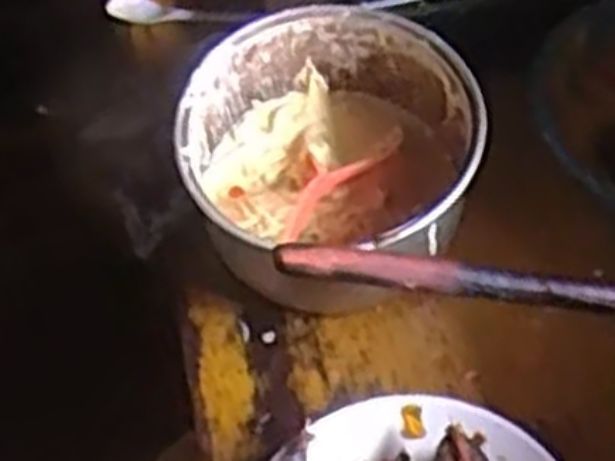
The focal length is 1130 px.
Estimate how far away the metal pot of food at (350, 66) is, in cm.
80.5
